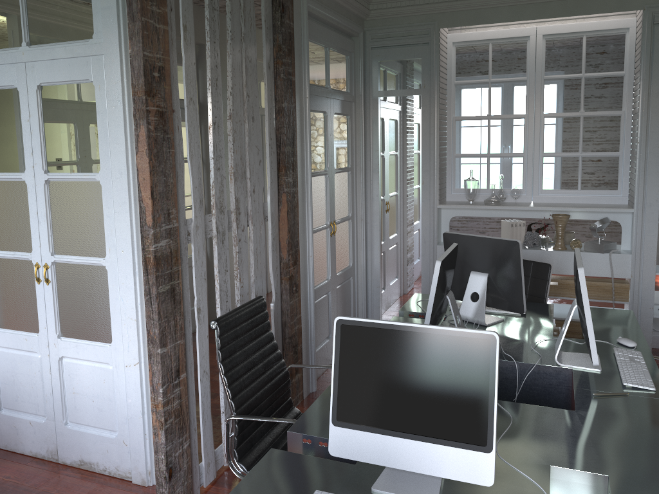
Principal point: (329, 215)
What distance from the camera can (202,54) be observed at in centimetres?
525

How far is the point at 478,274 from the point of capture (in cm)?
317

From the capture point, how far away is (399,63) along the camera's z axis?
486 centimetres

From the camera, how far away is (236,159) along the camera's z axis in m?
3.08

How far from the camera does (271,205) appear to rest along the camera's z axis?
11.4ft

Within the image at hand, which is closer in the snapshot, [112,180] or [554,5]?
[112,180]

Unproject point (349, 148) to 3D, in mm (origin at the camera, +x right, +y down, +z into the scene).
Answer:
(165, -562, 4788)

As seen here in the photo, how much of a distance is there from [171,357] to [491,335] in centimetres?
153

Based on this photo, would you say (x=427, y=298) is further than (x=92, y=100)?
Yes

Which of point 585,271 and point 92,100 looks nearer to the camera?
point 92,100

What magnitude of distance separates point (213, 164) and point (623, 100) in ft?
11.3

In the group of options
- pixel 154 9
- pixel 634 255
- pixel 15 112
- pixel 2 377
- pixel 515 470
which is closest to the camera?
pixel 515 470

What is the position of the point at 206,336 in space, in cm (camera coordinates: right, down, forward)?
(-62, 61, 286)

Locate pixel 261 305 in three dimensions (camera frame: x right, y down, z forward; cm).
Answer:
(-32, 43, 268)

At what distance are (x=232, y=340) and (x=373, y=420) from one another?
934 mm

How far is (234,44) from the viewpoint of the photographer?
3032 mm

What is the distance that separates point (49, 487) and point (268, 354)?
1419 mm

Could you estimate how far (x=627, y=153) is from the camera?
456 centimetres

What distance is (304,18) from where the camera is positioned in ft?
12.2

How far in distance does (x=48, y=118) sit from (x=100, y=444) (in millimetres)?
1734

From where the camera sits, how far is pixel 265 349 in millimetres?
2657

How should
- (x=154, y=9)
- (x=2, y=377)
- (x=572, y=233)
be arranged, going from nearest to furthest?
(x=154, y=9), (x=2, y=377), (x=572, y=233)

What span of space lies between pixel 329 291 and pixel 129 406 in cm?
187
